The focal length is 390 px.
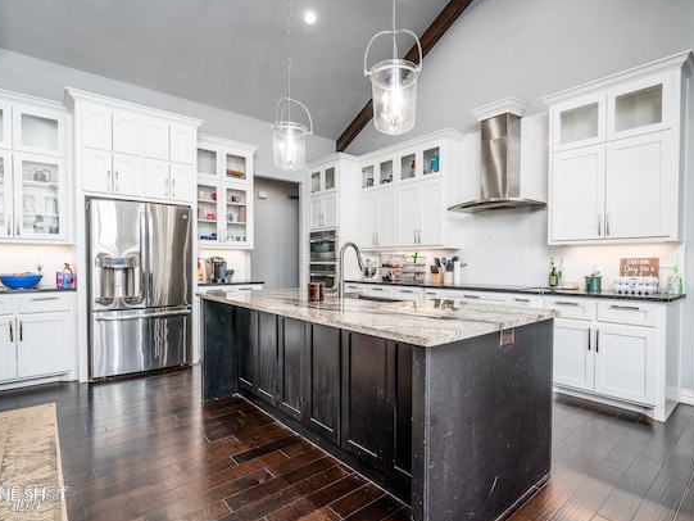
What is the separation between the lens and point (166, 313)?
4383mm

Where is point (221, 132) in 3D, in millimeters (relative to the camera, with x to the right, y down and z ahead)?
(-1772, -1820, 5686)

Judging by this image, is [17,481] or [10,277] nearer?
[17,481]

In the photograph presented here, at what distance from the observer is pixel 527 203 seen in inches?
159

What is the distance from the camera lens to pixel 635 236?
3163 millimetres

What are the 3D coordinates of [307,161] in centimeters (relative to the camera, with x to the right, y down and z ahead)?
(-66, -170, 673)

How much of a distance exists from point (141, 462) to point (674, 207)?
417cm

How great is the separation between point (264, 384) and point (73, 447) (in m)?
1.19

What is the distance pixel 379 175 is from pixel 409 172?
0.60 m

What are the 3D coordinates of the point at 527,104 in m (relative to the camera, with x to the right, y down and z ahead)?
(2.07, -1.78, 4.31)

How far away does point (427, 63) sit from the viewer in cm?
552

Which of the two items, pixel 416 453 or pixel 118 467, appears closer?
pixel 416 453

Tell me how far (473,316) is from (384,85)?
4.71ft

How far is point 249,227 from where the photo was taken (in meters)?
5.53

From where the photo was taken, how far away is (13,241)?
400 centimetres

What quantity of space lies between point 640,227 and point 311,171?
15.5ft

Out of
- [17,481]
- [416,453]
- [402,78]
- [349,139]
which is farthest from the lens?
[349,139]

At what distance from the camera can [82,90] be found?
4.35 metres

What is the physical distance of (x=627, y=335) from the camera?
2.93 metres

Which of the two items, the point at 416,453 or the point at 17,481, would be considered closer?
the point at 17,481

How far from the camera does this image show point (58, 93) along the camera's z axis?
4523mm

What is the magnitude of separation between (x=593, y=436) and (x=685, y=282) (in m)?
1.70

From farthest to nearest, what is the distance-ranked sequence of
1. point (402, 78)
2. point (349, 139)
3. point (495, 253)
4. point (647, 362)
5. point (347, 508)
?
1. point (349, 139)
2. point (495, 253)
3. point (647, 362)
4. point (402, 78)
5. point (347, 508)
